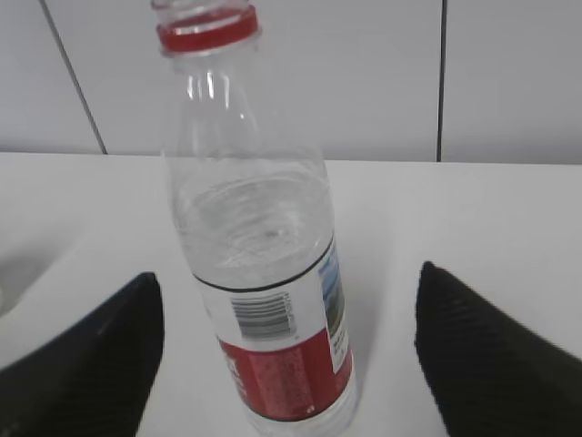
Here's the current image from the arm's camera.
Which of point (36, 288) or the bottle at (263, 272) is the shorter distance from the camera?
The bottle at (263, 272)
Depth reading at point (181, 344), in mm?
307 mm
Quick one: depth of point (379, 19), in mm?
388 mm
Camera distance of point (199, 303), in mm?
335 mm
